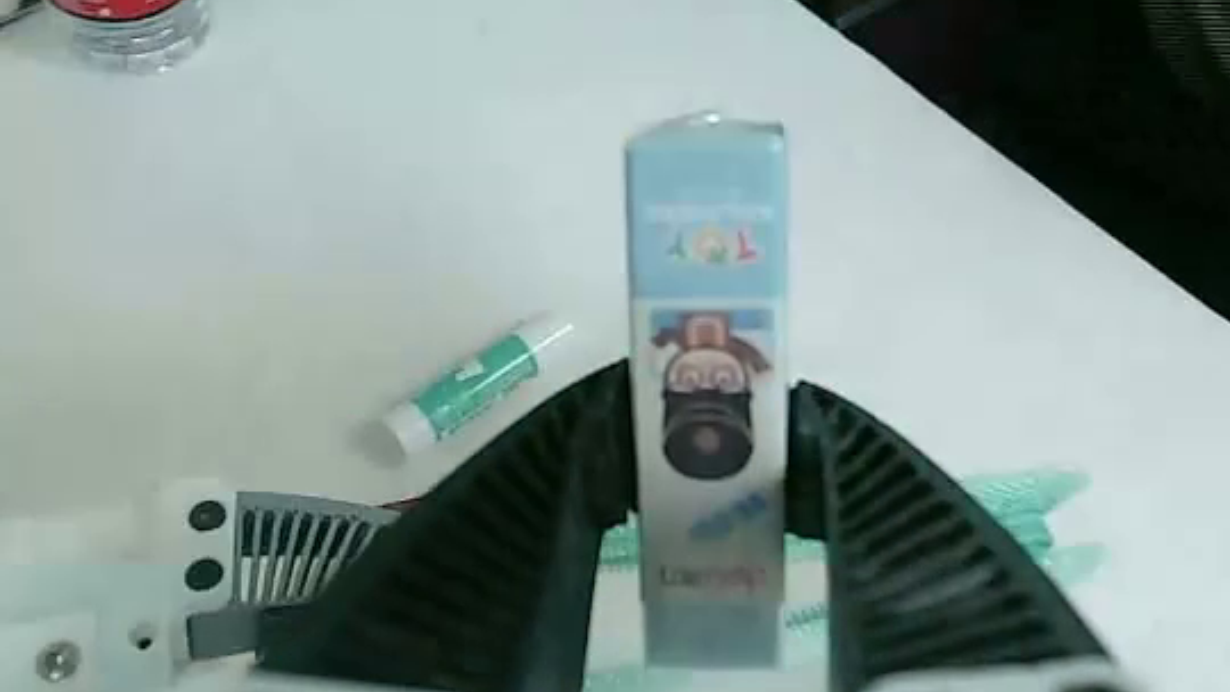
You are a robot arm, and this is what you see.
1. How wide do my fingers need to spread to hold the blue box?
Approximately 0.7 inches.
2. What's the physical length of the blue box?
Approximately 2.8 inches.
